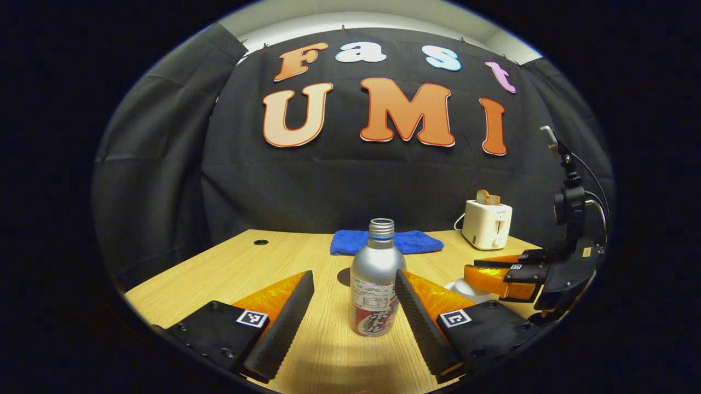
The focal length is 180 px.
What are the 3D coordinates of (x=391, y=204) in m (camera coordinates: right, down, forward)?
(0.139, 0.021, 0.568)

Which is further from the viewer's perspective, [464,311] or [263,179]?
[263,179]

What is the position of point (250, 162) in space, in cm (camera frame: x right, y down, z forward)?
(-36.6, -15.5, 55.7)

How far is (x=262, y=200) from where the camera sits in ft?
1.92

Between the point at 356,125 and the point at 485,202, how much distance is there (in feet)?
1.69

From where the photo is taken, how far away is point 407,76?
18.90 inches

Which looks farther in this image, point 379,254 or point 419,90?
point 419,90

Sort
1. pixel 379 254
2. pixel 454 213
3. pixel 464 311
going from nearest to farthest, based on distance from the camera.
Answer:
pixel 464 311, pixel 379 254, pixel 454 213

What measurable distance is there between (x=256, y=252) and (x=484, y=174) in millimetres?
829

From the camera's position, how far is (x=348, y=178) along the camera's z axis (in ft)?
1.82

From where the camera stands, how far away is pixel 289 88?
20.56 inches

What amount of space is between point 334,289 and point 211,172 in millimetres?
683

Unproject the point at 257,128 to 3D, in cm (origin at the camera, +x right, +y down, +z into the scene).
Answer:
(-34.8, -30.3, 54.0)

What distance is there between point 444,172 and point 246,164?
0.71 meters

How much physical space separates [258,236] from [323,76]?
70.8 centimetres

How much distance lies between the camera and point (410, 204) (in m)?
0.57

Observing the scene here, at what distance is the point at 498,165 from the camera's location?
50.8 centimetres

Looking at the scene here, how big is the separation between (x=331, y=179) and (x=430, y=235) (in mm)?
406

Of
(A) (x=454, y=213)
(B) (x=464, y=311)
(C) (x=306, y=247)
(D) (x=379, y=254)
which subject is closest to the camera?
(B) (x=464, y=311)

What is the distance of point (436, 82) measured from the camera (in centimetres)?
46.6

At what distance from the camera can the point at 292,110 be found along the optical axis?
1.744 feet

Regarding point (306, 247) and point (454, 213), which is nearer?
point (306, 247)

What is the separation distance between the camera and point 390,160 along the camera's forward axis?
0.54 m
